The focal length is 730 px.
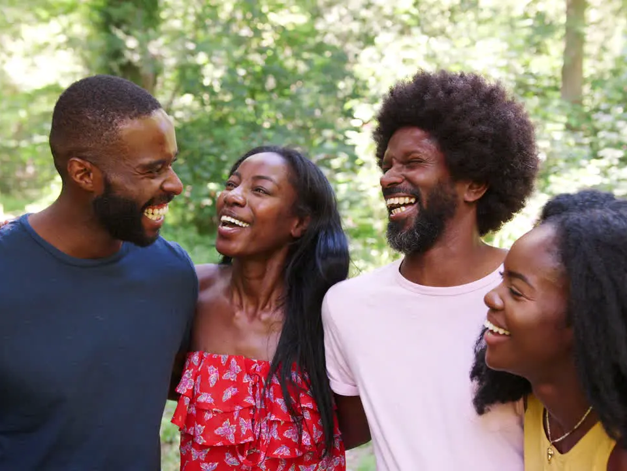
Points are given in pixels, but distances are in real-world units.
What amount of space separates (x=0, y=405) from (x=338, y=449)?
1.26 meters

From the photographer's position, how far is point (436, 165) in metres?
2.71

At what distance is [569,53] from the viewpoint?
9457 millimetres

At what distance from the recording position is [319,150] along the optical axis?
723 centimetres

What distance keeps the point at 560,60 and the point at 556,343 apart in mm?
8611

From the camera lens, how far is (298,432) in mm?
2780

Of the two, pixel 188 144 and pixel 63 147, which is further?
pixel 188 144

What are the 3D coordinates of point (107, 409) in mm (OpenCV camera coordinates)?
(-690, 583, 2487)

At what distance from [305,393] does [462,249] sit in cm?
82

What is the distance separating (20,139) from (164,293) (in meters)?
15.6

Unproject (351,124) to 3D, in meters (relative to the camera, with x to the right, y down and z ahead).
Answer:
(0.38, -1.13, 7.46)

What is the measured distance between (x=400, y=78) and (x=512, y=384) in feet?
16.9

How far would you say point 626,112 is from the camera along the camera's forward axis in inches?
336

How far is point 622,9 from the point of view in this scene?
33.4 feet

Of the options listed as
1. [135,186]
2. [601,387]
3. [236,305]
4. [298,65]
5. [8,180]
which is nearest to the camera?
[601,387]

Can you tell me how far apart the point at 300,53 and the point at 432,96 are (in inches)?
229

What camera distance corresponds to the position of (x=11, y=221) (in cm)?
257

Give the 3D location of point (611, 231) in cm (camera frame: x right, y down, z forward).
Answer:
(71, -1, 172)

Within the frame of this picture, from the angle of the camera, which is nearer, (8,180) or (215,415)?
(215,415)

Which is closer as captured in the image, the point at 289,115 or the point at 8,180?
the point at 289,115

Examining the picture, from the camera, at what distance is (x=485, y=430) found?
7.65 feet

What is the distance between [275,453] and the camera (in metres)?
2.74

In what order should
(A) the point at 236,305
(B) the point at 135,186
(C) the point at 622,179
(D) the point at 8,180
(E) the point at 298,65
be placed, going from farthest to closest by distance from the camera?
(D) the point at 8,180, (E) the point at 298,65, (C) the point at 622,179, (A) the point at 236,305, (B) the point at 135,186
